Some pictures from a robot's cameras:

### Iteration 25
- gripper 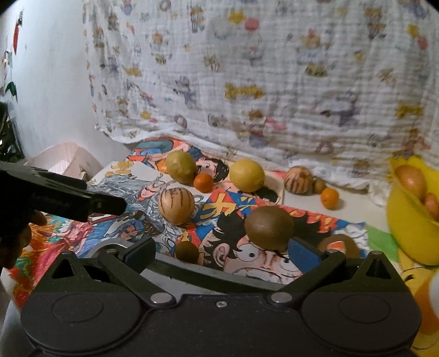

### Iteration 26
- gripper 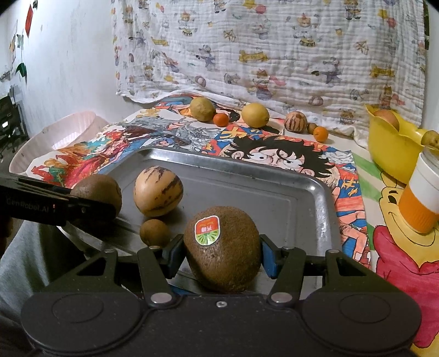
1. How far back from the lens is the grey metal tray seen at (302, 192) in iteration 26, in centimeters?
About 26.2 cm
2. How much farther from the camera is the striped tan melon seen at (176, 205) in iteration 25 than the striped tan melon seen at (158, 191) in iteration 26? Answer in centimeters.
7.9 cm
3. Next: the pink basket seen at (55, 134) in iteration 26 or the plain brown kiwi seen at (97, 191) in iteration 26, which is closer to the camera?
The plain brown kiwi
